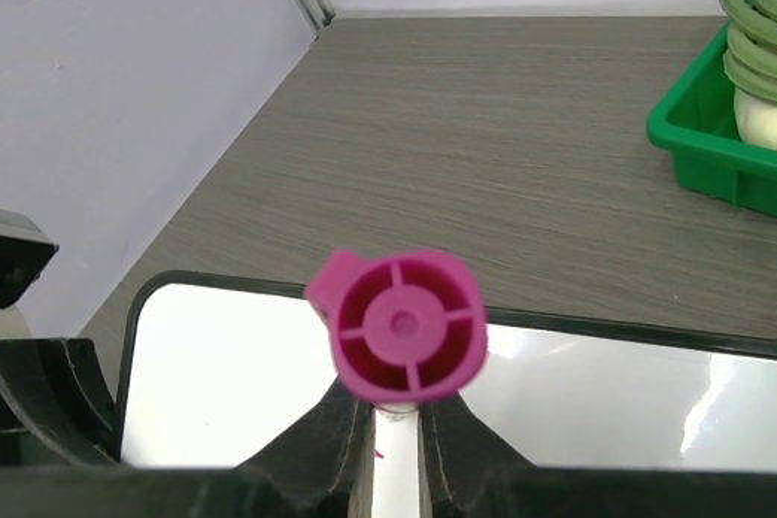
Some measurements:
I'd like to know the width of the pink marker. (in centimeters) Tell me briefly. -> 1.8 cm
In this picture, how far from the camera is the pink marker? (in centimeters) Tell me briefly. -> That's 6.8 cm.
